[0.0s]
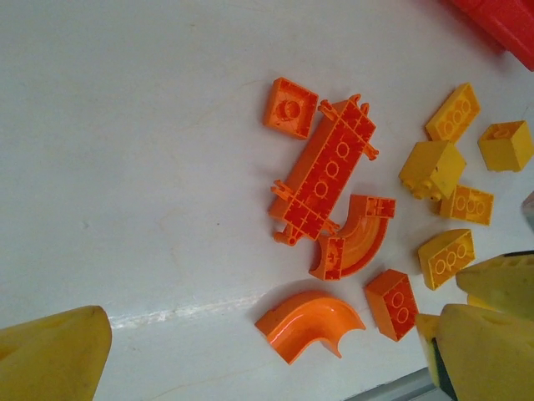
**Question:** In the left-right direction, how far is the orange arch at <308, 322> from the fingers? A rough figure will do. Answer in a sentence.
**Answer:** My estimate is 3 centimeters right.

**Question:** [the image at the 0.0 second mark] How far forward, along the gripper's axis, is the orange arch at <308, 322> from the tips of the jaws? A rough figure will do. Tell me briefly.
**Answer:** 11 centimeters in the pointing direction.

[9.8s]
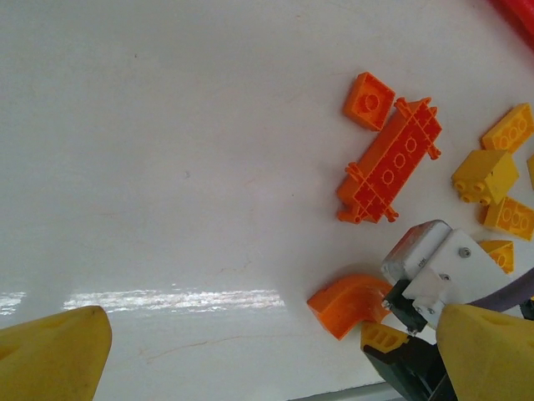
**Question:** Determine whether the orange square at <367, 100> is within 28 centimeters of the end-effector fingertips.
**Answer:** Yes.

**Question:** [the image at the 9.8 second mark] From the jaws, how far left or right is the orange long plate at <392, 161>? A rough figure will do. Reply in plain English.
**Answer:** 9 centimeters right to line up with the orange long plate at <392, 161>.

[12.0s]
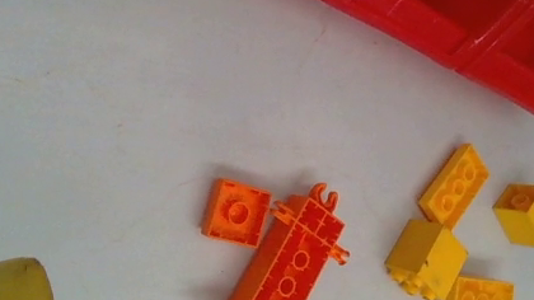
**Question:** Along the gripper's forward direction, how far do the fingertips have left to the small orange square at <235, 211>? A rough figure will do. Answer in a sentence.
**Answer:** It's 15 centimeters.

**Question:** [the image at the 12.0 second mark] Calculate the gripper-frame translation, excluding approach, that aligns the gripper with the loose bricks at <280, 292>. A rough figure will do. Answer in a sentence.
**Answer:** Move 1 centimeter left and 14 centimeters down to align with the loose bricks at <280, 292>.

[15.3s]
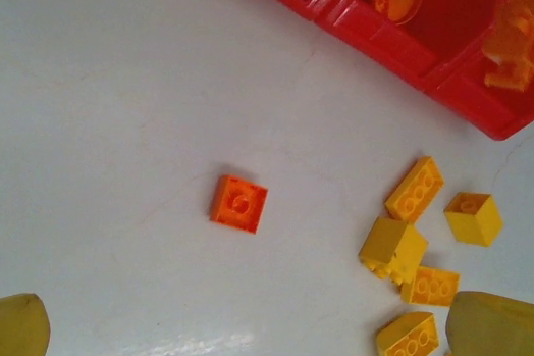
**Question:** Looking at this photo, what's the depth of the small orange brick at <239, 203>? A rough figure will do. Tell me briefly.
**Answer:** 26 centimeters, roughly.

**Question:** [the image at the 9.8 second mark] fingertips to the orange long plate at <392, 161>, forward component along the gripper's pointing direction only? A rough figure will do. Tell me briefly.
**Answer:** Roughly 16 centimeters.

